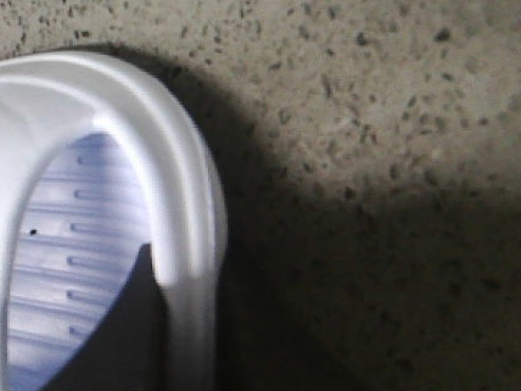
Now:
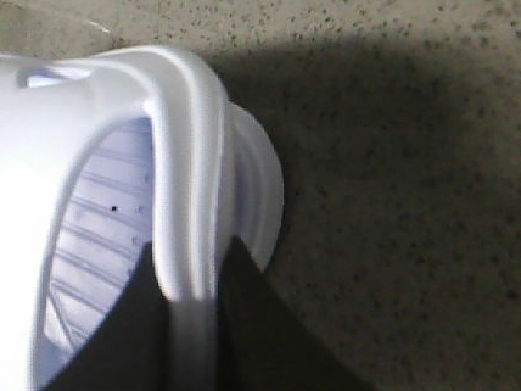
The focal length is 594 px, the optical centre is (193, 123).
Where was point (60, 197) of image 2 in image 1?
moved
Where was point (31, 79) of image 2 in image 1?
moved
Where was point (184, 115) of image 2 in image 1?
moved
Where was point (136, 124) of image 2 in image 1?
moved
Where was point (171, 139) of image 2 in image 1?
moved
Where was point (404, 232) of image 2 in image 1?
out of view
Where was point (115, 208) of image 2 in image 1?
moved
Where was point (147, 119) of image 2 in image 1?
moved
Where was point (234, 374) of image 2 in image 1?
on the gripper
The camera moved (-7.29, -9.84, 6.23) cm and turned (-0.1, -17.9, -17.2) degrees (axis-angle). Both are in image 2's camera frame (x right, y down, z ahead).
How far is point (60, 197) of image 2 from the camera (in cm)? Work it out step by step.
Same point in image 1: it moved, so can't triangulate
Depth ≈ 12.2 cm
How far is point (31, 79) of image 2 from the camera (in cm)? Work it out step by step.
Same point in image 1: it moved, so can't triangulate
Depth ≈ 15.1 cm
